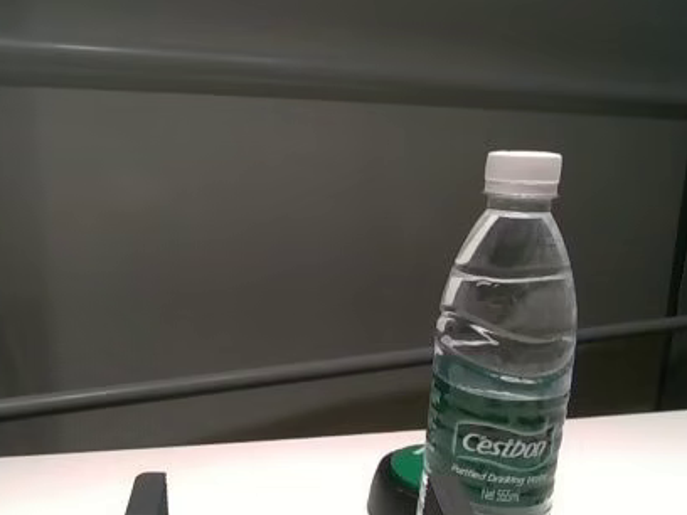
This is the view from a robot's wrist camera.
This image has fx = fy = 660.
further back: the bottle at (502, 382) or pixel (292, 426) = pixel (292, 426)
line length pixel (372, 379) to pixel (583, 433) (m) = 0.551
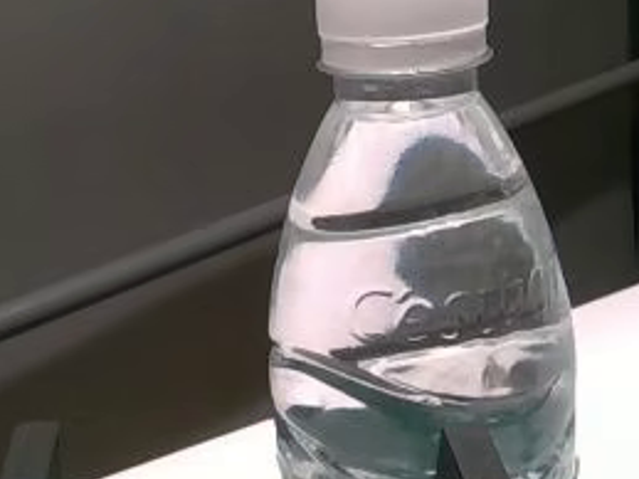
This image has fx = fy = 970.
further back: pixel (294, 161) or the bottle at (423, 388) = pixel (294, 161)
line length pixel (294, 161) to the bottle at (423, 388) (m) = 0.858
